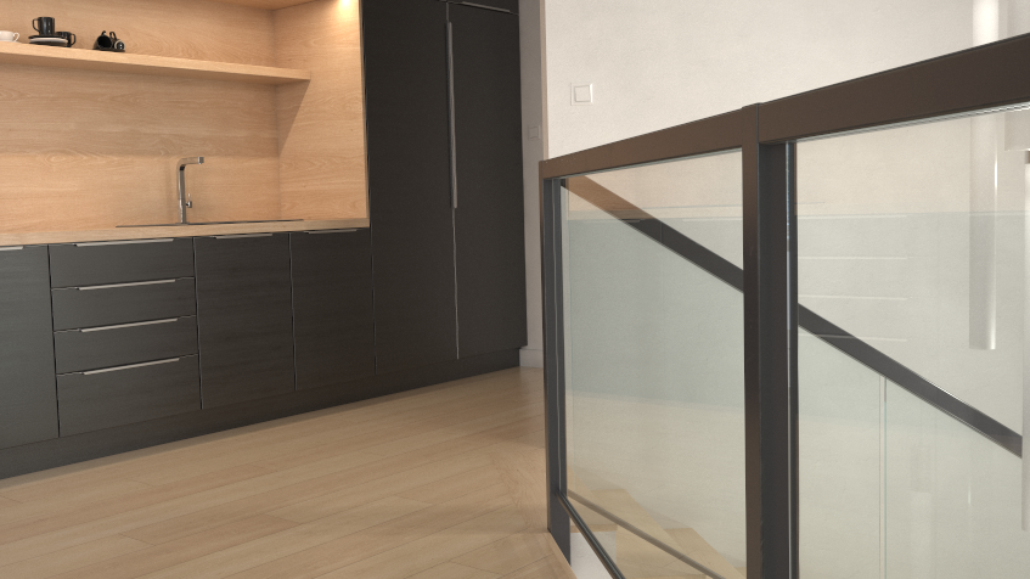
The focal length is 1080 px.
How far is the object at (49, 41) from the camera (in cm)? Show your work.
Edges: (28, 39), (68, 42)
True size: about 15.5 cm
Apparent size = sqrt((68 - 28)^2 + (42 - 39)^2) = 40 px
Depth = focal length * true size / apparent size = 1080 * 15.5 / 40 = 418.5 cm
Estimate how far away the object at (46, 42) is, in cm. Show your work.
Edges: (28, 40), (68, 42)
True size: about 15.8 cm
Apparent size = sqrt((68 - 28)^2 + (42 - 40)^2) = 40 px
Depth = focal length * true size / apparent size = 1080 * 15.8 / 40 = 426.6 cm
